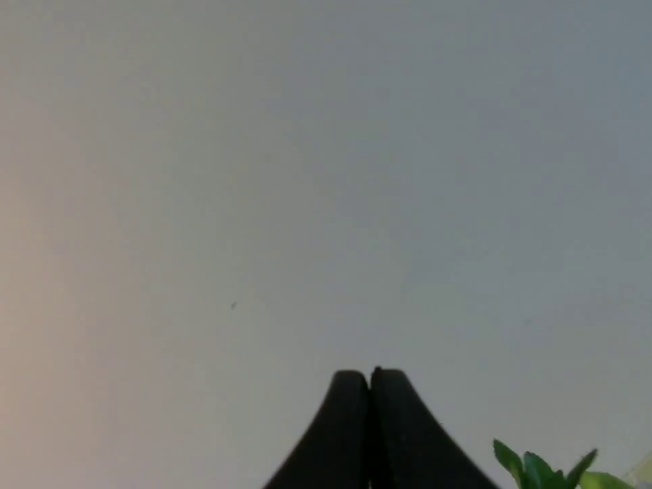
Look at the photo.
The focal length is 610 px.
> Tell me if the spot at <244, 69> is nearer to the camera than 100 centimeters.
Yes
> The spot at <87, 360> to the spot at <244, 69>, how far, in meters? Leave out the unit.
0.319
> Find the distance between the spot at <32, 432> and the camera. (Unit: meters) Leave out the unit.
0.642
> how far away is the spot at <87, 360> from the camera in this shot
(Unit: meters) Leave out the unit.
0.607
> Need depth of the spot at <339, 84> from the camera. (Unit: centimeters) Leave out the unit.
51.2
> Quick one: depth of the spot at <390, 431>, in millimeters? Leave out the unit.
90
